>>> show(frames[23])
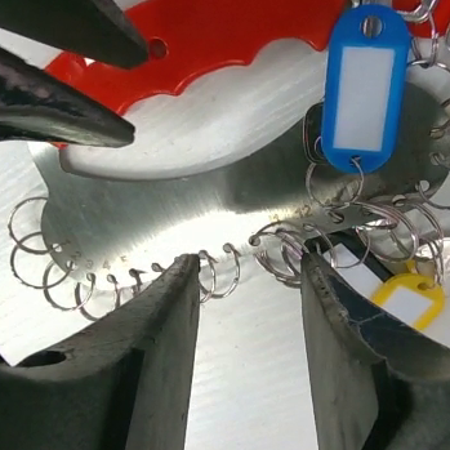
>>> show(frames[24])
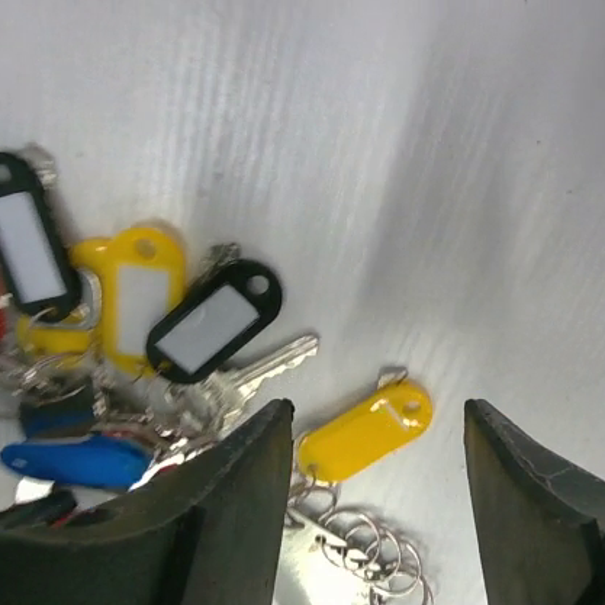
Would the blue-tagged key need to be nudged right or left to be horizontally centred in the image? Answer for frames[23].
left
